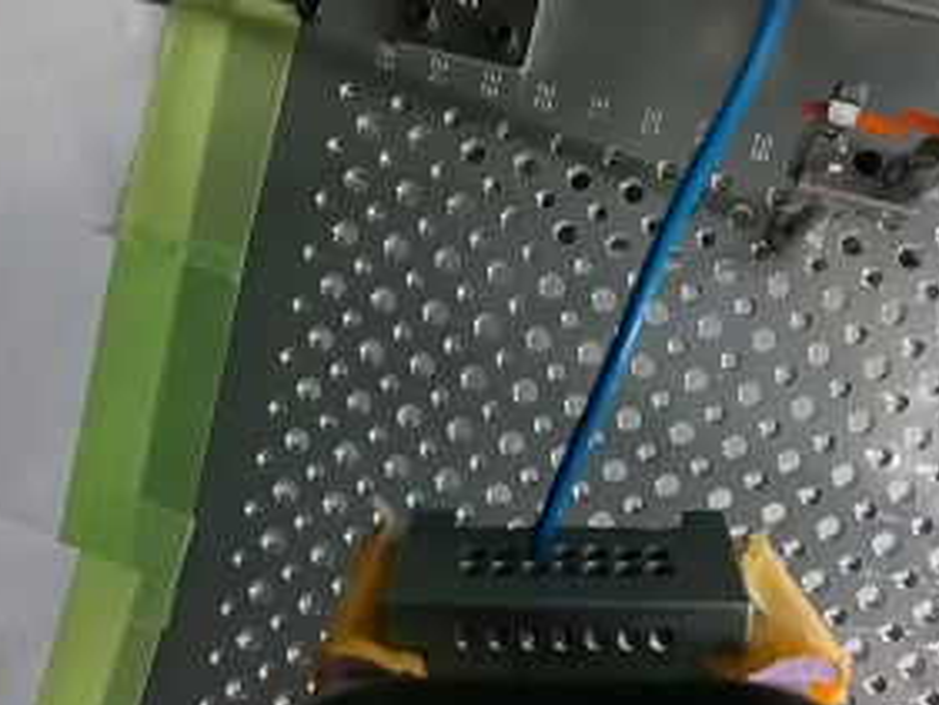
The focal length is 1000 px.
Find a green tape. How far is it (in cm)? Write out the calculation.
Position in the image: (232, 38)
Edges: (92, 389), (213, 415)
Size in the image = √((213 - 92)² + (415 - 389)²) = 124 px
Physical size ≈ 4.9 cm
Depth = focal length · physical size / size in the image = 1000 · 4.9 / 124 = 39.5 cm
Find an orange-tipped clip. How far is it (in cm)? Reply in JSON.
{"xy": [913, 121], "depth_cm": 19.5}
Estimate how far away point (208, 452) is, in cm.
38.6
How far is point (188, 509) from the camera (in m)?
0.388
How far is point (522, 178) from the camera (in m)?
0.366
